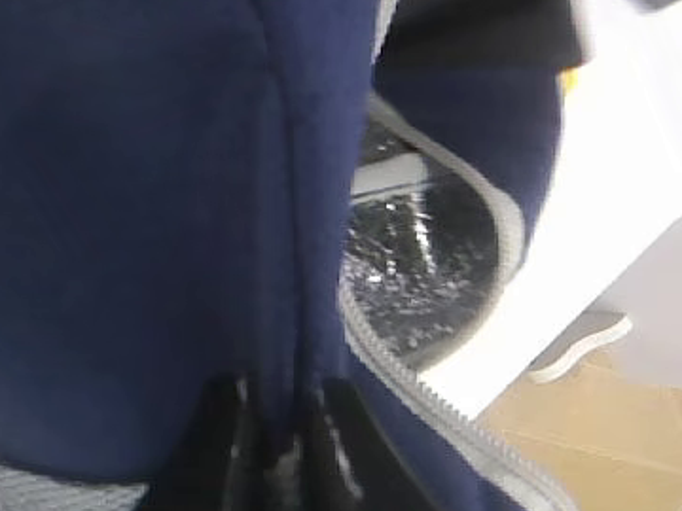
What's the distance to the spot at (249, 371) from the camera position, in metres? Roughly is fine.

In camera coordinates, the spot at (249, 371) has a depth of 0.12 m.

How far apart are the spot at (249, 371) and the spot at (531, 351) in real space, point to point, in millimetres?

The spot at (531, 351) lies at a distance from the spot at (249, 371) of about 328 mm.

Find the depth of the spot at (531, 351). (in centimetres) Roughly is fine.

The spot at (531, 351) appears at a camera distance of 43 cm.

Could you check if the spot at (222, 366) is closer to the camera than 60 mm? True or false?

false

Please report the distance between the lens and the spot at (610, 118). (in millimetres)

Measured from the camera, the spot at (610, 118) is 465 mm away.

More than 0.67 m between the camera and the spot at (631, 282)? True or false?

true

